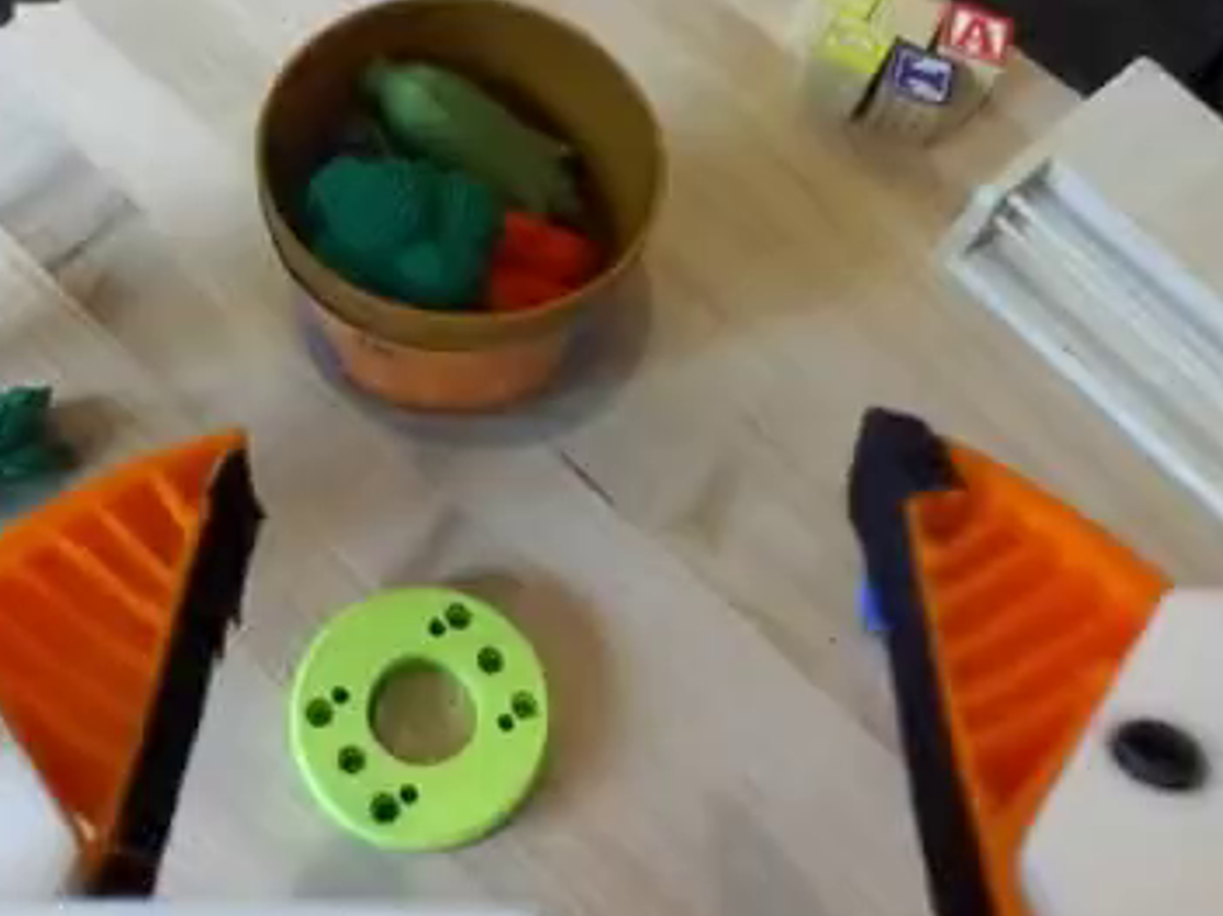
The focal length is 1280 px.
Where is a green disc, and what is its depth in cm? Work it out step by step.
Position in the image: (419, 715)
Opposite edges: (290, 719), (548, 719)
Size in the image = 548 − 290 = 258 px
Real size ≈ 8.9 cm
Distance from the camera = focal length × real size / size in the image = 1280 × 8.9 / 258 = 44.2 cm
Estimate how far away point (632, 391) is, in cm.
53.6
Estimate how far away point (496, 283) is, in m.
0.463
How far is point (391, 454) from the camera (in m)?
0.508
